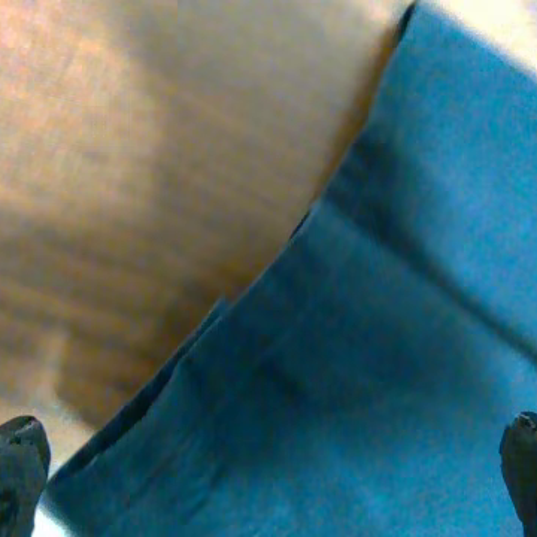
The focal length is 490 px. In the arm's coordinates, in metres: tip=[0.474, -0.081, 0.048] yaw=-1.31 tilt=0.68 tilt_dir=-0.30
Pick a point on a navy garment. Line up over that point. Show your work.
Navy garment: pixel (506, 276)
Spot straight below the gripper: (200, 397)
Gap right in the picture ≈ 0.122 m
Gap up in the picture ≈ 0.041 m
Picture right, in the arm's axes = (cos(yaw), sin(yaw)) = (cos(-1.31), sin(-1.31)) = (0.258, -0.966)
Picture up, in the arm's axes = (-sin(yaw), cos(yaw)) = (0.966, 0.258)
Move = gap right · picture right + gap up · picture up = 0.122 · (0.258, -0.966) + 0.041 · (0.966, 0.258) = (0.071, -0.107) m
Target = tip + move = (0.474, -0.081) + (0.071, -0.107) = (0.545, -0.188) m
Length of the move = √(0.071² + (-0.107)²) = 0.128 m
Already lined up (within 0.02 m)? 0.128 ≥ 0.02, so no
